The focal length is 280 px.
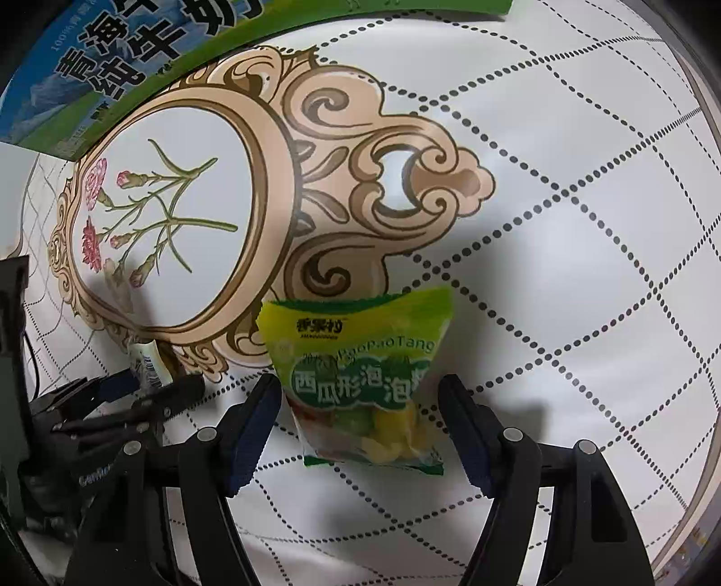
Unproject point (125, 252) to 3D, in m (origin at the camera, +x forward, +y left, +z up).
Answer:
(0.126, 0.147, 0.033)

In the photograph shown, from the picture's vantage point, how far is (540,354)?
9.1 centimetres

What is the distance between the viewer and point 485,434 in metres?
0.07

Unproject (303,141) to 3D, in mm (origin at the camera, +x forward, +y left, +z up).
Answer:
(95, 22, 64)

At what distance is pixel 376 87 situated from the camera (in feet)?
0.28

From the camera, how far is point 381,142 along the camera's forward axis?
91 millimetres

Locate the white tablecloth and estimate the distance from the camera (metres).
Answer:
[563,225], 0.079 metres

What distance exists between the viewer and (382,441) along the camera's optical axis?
0.321ft

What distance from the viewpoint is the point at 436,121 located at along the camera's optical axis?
84 mm

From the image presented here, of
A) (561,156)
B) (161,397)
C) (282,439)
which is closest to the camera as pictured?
(561,156)

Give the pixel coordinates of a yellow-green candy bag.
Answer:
(365, 378)

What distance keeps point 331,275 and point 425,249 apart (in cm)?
3.6

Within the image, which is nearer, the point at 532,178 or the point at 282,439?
the point at 532,178

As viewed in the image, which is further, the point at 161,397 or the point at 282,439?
the point at 282,439

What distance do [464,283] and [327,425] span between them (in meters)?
0.07

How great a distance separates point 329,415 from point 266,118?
125mm

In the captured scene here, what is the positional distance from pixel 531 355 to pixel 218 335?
13.7cm

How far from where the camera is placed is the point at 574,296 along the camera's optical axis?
8.2 centimetres

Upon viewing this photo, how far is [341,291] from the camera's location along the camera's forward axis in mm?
106
